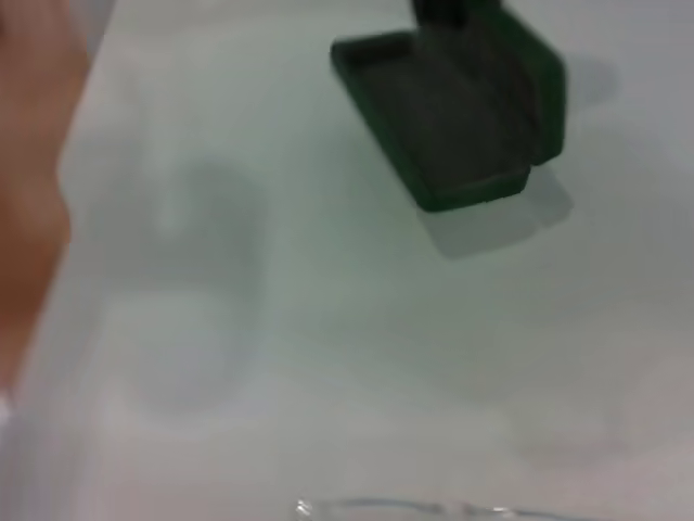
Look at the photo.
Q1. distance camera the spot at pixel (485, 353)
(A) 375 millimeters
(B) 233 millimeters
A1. A

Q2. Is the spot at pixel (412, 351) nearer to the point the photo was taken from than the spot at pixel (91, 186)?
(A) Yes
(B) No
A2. A

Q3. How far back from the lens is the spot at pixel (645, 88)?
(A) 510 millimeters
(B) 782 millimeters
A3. A

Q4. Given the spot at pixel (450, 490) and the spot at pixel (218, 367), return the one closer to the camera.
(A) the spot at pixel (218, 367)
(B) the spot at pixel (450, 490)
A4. B

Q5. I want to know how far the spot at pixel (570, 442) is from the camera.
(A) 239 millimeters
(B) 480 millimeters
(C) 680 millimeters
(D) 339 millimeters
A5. D

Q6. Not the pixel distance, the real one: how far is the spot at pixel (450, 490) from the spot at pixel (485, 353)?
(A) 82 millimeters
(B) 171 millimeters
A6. A

